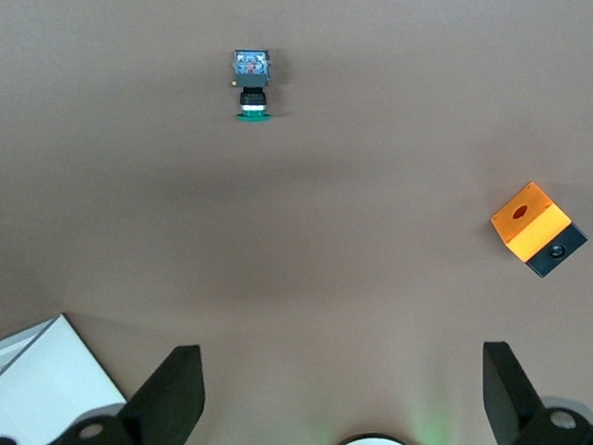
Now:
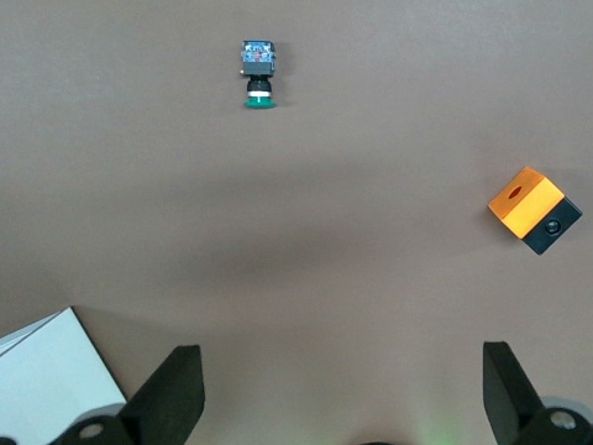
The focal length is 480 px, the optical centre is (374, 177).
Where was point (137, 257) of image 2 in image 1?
[130, 266]
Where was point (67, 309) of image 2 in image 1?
[59, 316]
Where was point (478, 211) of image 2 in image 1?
[480, 224]
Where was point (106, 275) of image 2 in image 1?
[98, 283]
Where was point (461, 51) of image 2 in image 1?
[470, 61]
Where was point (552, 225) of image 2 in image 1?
[557, 249]
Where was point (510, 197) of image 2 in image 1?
[515, 216]
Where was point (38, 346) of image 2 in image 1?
[34, 362]
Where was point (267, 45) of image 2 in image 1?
[261, 55]
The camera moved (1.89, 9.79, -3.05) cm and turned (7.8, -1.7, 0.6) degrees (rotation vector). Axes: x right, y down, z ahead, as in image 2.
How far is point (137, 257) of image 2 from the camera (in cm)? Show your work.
Match in image 1: (130, 266)
Lens distortion: small
With the camera's turn undone = (130, 266) rotated by (-7.8, 1.7, -0.6) degrees = (141, 336)
Disparity in y = 336 − 257 = 79 px
Pixels from centre = 336 − 177 = 159 px
Depth = (focal length × move down − pixels from centre × move ahead) ÷ disparity = (480 × 9.79 − 159 × (-3.05)) ÷ 79 = (4699.2 − (-484.95)) ÷ 79 = 5184.15 ÷ 79 = 65.6 cm
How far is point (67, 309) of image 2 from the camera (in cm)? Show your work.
Match in image 1: (59, 316)
Lens distortion: small
With the camera's turn undone = (59, 316) rotated by (-7.8, 1.7, -0.6) degrees = (66, 390)
Disparity in y = 390 − 309 = 81 px
Pixels from centre = 390 − 177 = 213 px
Depth = (focal length × move down − pixels from centre × move ahead) ÷ disparity = (480 × 9.79 − 213 × (-3.05)) ÷ 81 = (4699.2 − (-649.65)) ÷ 81 = 5348.85 ÷ 81 = 66.0 cm
